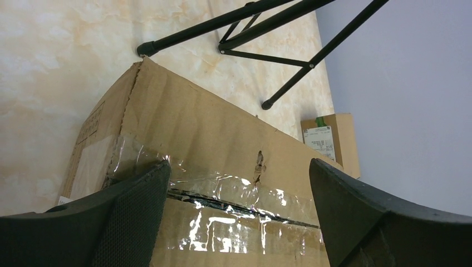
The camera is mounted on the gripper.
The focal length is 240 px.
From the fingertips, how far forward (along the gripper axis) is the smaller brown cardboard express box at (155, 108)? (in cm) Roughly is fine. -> The smaller brown cardboard express box at (155, 108): 2 cm.
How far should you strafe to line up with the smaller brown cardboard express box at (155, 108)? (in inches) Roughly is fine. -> Probably 2 in left.
